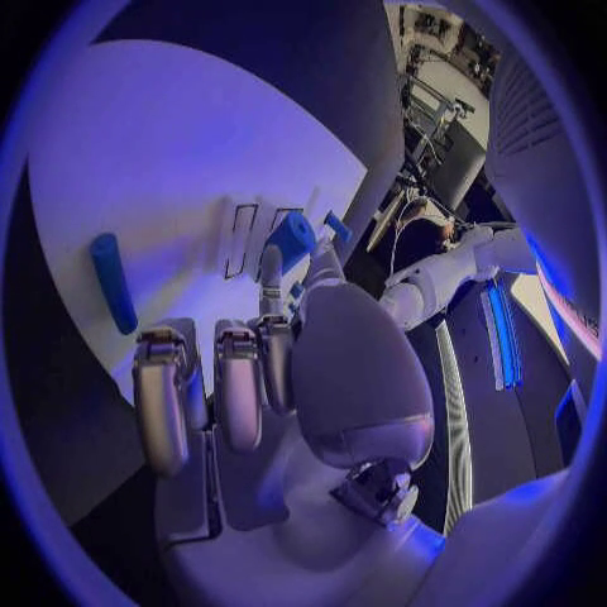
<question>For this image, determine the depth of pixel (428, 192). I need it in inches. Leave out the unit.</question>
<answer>23.8</answer>
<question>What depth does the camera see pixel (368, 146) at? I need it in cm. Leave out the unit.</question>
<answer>21.9</answer>
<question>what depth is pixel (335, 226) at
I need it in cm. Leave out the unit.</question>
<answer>23.5</answer>
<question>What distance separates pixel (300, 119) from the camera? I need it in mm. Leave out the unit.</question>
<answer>105</answer>
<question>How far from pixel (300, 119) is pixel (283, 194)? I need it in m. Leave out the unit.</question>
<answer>0.057</answer>
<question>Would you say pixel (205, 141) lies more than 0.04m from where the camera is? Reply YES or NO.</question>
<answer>YES</answer>
